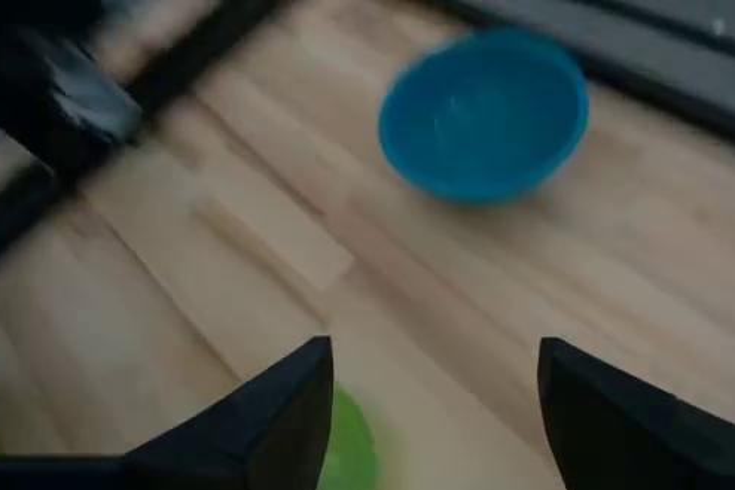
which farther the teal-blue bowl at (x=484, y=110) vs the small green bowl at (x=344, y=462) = teal-blue bowl
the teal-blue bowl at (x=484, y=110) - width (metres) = 0.150
